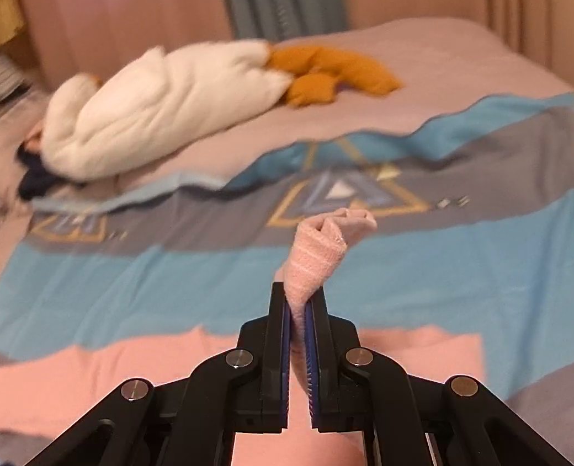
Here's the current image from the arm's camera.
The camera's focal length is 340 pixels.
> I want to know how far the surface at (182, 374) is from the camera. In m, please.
The surface at (182, 374) sits 0.353 m from the camera.
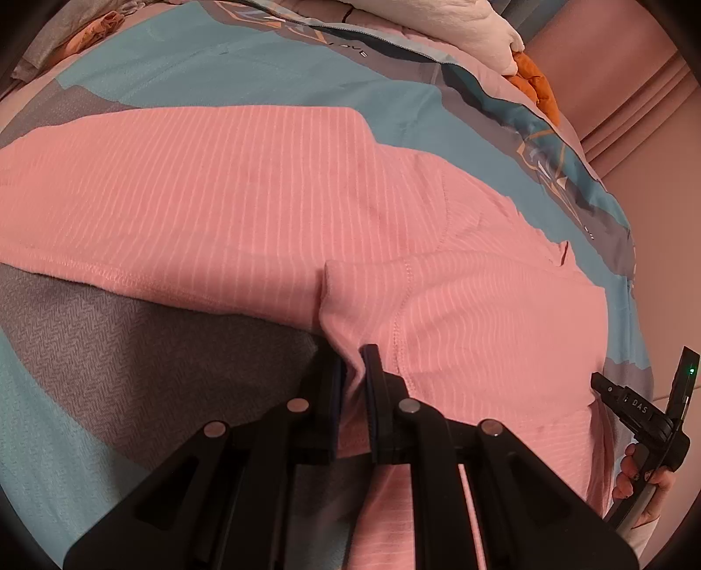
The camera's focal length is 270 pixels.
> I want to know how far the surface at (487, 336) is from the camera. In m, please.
The surface at (487, 336) sits 0.140 m from the camera.
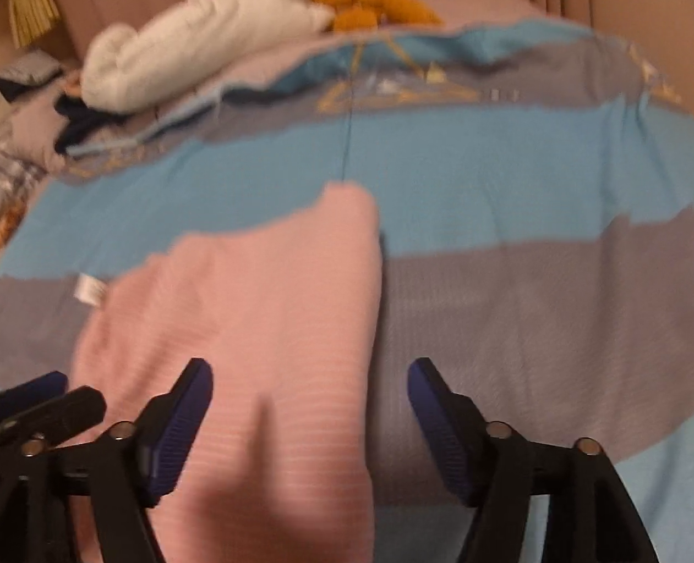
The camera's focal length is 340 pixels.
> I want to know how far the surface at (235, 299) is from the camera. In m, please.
The surface at (235, 299) sits 0.207 m from the camera.
